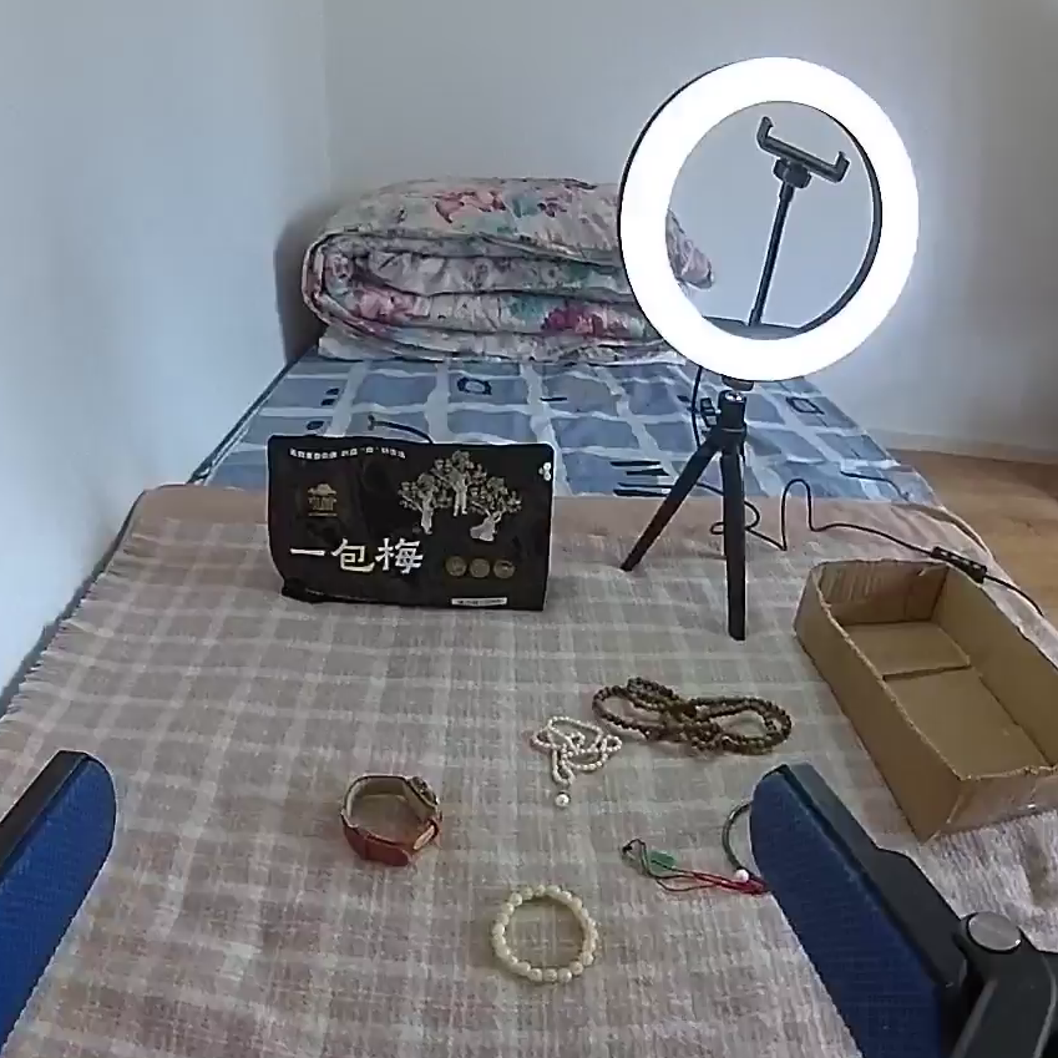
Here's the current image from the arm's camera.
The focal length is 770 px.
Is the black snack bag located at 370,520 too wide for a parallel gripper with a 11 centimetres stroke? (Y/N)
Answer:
Y
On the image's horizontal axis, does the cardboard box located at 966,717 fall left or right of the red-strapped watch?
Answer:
Right
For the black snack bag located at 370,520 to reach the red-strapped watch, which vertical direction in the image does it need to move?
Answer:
Down
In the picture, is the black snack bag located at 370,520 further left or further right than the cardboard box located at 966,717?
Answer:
Left
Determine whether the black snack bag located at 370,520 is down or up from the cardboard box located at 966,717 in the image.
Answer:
Up
